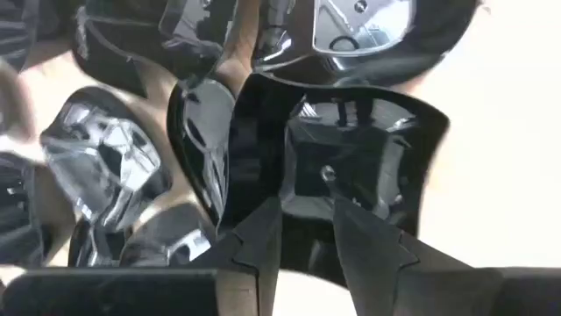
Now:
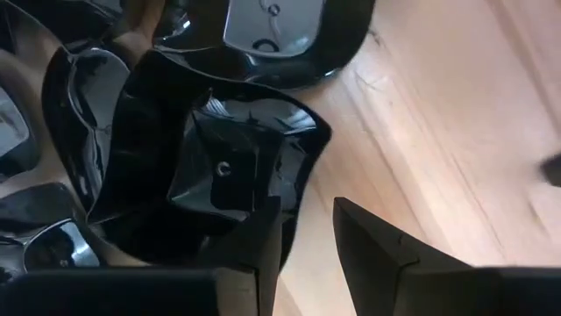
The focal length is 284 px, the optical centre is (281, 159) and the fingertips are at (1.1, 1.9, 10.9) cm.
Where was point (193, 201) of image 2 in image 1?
[304, 208]
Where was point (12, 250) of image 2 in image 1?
[164, 258]
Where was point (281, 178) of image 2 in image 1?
[391, 175]
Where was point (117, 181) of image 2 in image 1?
[236, 195]
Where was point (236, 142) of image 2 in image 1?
[336, 145]
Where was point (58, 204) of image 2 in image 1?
[191, 219]
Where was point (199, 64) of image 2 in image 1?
[293, 76]
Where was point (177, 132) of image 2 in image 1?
[281, 143]
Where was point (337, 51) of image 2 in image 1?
[441, 36]
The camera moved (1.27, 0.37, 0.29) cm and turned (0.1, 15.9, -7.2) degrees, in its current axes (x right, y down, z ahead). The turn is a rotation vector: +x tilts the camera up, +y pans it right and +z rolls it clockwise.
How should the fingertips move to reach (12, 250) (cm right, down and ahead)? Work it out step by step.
Match in image 1: (164, 258)
Lens distortion: small
With the camera's turn undone = (164, 258) rotated by (-0.1, -15.9, 7.2) degrees = (42, 253)
Parallax in x = 42 - 12 = 30 px
Pixels from centre = 42 - 281 = -239 px
Depth = (focal length * move right - pixels from centre * move ahead) / parallax = (284 * 1.27 - (-239) * 0.29) / 30 = (360.68 - (-69.31)) / 30 = 429.99 / 30 = 14.3 cm
Right of the camera ~ -13.7 cm
Down from the camera ~ 4.6 cm
Offset = (right, down, depth) - fingertips = (-13.7, 4.6, 14.3) - (1.1, 1.9, 10.9) = (-14.8, 2.7, 3.4) cm
Would the fingertips close on that exact spot? no
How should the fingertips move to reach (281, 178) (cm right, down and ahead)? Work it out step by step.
Match in image 1: (391, 175)
Lens distortion: small
With the camera's turn undone = (391, 175) rotated by (-0.1, -15.9, 7.2) degrees = (305, 183)
Parallax in x = 305 - 281 = 24 px
Pixels from centre = 305 - 281 = 24 px
Depth = (focal length * move right - pixels from centre * move ahead) / parallax = (284 * 1.27 - 24 * 0.29) / 24 = (360.68 - 6.96) / 24 = 353.72 / 24 = 14.7 cm
Right of the camera = (x - centre x) * depth / focal length = (281 - 281) * 14.7 / 284 = 0.0 cm
Down from the camera = (y - centre y) * depth / focal length = (178 - 159) * 14.7 / 284 = 1.0 cm
Offset = (right, down, depth) - fingertips = (0.0, 1.0, 14.7) - (1.1, 1.9, 10.9) = (-1.1, -0.9, 3.8) cm
Would the fingertips close on that exact spot? no
